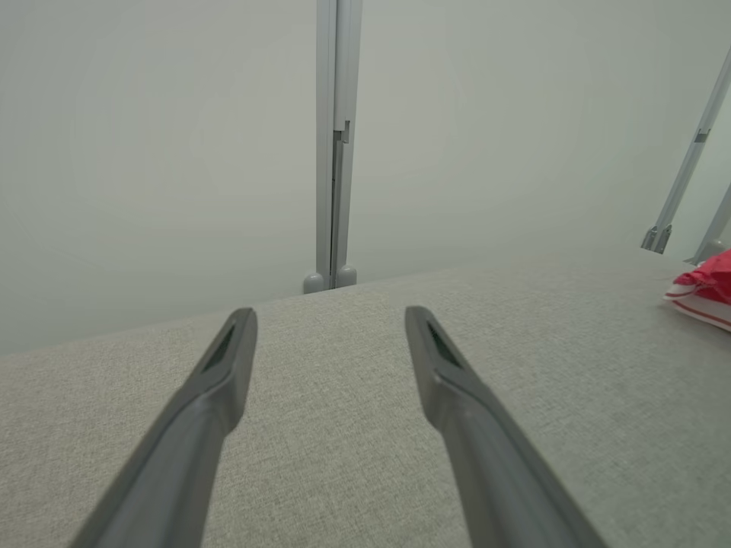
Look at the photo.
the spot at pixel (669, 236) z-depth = 116 centimeters.
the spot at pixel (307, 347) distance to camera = 30 centimeters.
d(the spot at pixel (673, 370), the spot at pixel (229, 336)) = 36 centimeters.
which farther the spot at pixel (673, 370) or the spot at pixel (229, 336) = The spot at pixel (673, 370).
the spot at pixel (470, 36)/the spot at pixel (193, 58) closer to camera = The spot at pixel (193, 58).
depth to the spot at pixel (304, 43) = 54 centimeters.
